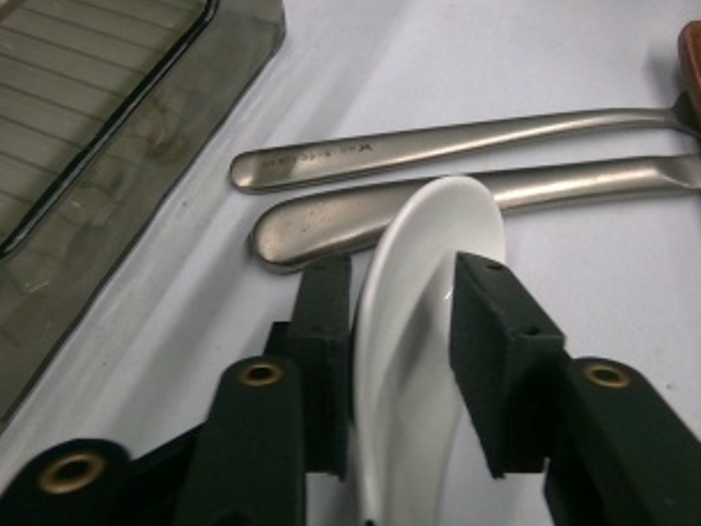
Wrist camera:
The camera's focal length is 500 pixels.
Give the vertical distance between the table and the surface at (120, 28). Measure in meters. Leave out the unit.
0.000
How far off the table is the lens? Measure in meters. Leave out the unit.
0.111
